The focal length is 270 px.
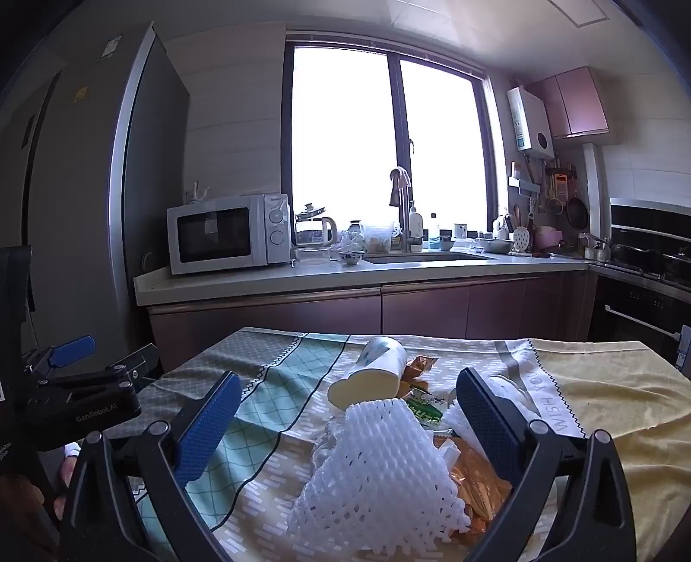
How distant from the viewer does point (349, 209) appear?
4.560 ft

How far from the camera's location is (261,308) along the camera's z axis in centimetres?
71.3

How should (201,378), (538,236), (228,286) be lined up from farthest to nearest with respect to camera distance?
(538,236)
(228,286)
(201,378)

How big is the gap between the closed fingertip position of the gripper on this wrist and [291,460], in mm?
156

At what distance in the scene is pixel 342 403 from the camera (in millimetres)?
265

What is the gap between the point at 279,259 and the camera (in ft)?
2.96

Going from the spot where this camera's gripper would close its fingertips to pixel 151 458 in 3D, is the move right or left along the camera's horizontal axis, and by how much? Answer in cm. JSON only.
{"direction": "left", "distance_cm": 5.5}

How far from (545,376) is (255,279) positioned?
69.7 cm

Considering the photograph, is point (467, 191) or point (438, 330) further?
point (467, 191)

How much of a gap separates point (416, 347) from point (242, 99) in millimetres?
1402

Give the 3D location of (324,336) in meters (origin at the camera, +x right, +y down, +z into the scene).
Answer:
(-0.044, 0.071, 0.503)

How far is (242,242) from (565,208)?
220.6cm

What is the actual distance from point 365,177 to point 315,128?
408 mm

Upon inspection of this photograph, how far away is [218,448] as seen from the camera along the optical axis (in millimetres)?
215

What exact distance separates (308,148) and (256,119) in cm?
33.9

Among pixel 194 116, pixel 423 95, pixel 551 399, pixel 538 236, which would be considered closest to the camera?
pixel 551 399

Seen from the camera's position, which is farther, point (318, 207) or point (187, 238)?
point (318, 207)

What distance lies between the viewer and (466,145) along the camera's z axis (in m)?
1.49

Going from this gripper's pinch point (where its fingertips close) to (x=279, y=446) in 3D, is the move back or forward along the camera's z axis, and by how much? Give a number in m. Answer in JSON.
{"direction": "forward", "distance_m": 0.105}

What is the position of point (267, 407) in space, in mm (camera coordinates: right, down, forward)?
(-98, 133, 300)

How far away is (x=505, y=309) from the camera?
0.95 meters

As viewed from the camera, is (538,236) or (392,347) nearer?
(392,347)

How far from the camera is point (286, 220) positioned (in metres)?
0.88

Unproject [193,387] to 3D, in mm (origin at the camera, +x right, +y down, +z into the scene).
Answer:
(-226, 129, 328)

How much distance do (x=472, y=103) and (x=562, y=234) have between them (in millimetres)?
1196

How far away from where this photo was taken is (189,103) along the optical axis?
0.91m

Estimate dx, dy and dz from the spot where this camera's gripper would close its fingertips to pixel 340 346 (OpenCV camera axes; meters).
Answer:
(-0.012, 0.045, 0.339)
